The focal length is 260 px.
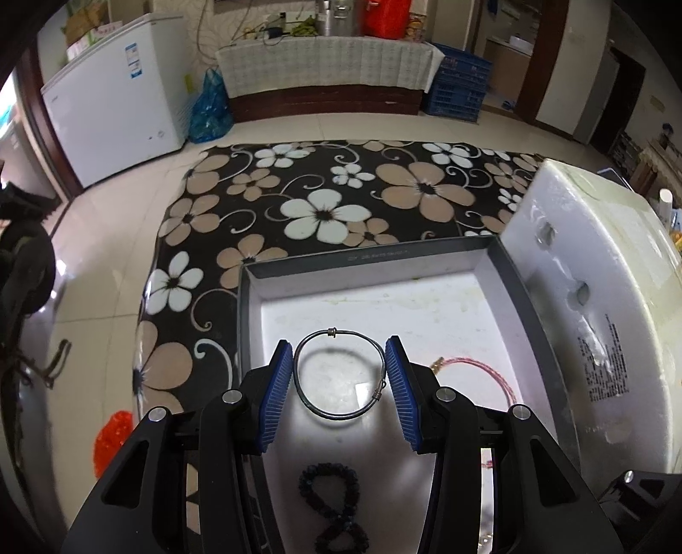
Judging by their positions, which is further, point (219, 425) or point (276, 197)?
point (276, 197)

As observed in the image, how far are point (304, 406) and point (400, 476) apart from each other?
0.068m

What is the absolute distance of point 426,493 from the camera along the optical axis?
0.105m

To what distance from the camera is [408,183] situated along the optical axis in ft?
0.804

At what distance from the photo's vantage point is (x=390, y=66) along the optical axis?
1.039 metres

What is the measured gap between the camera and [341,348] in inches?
5.98

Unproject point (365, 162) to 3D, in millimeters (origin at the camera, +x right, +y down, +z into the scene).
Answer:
(26, -129, 261)

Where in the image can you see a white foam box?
(597, 290)

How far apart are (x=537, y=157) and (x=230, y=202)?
0.492 m

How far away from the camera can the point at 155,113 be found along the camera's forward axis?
831 millimetres

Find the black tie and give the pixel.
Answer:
(335,507)

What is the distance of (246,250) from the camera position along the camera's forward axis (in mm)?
192

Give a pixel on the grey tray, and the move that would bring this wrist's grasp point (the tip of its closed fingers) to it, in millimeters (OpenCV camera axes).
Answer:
(375, 258), offset (20, -49, 22)

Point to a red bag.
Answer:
(111, 434)

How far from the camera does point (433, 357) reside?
5.90 inches

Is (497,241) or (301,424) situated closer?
(301,424)

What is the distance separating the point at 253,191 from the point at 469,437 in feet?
0.809

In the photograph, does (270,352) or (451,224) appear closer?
(270,352)

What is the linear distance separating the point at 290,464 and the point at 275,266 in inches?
4.36

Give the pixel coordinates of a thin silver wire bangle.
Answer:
(313, 406)

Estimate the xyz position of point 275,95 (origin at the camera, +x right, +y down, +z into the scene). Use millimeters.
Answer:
(-357, -1010, 1124)

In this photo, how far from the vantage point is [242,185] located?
23.5 cm

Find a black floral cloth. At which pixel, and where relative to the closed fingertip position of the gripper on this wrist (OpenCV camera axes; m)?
(323, 204), offset (-0.015, -0.102, 0.091)
